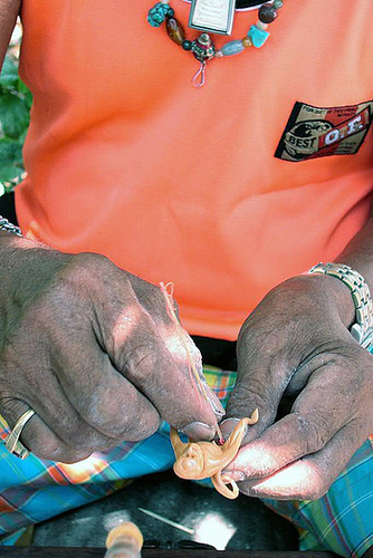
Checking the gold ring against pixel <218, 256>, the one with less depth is the gold ring.
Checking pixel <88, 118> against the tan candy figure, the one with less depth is the tan candy figure.
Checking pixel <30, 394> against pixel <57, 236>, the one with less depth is pixel <30, 394>.
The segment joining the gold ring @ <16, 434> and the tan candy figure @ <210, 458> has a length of 3.5 inches.
